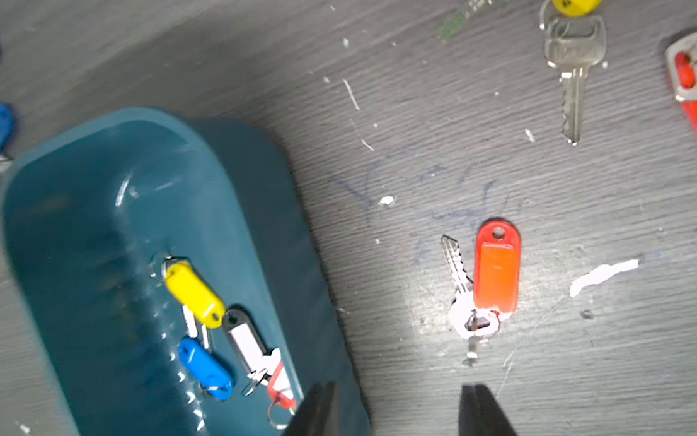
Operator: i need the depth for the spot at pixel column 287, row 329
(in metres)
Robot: Around 0.202m.
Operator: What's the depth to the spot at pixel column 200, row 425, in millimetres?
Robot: Around 336mm.
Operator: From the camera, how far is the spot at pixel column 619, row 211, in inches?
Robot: Around 7.1in.
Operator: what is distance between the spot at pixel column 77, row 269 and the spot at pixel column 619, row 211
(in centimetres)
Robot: Around 30.8cm.
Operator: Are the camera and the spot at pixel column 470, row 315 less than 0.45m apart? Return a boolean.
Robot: True
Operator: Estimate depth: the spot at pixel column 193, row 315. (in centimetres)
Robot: Around 31.0cm.
